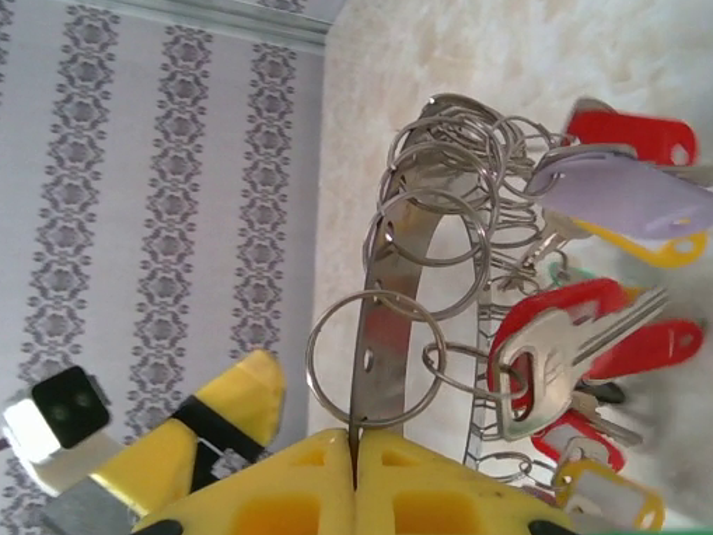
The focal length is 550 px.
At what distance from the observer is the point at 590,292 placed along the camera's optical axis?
17.8cm

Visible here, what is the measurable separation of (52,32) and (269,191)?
37.5cm

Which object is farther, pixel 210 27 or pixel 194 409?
pixel 210 27

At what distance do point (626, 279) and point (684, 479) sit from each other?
87mm

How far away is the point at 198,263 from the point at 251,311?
0.10m

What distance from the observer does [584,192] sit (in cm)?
15.0

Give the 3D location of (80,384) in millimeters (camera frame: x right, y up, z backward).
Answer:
(-156, -66, -311)

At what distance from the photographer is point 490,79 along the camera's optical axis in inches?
14.93

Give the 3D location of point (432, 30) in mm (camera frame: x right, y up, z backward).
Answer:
(67, 209, -478)

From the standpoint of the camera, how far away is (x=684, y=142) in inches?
6.69

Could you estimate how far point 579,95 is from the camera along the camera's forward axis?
29.4 cm

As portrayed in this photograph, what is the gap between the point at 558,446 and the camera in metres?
0.21

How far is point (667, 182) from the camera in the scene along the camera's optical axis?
147mm

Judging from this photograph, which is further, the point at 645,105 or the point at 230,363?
the point at 230,363

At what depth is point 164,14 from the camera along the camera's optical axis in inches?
31.80

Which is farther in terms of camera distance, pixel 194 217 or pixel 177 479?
pixel 194 217

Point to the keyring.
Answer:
(380, 315)
